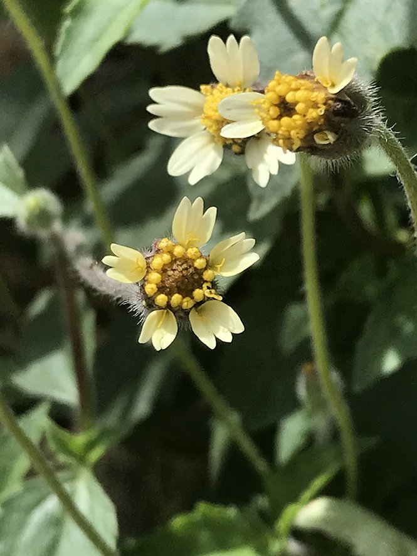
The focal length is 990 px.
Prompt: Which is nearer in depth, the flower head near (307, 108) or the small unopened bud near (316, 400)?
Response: the flower head

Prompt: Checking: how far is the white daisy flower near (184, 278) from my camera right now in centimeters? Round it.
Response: about 9cm

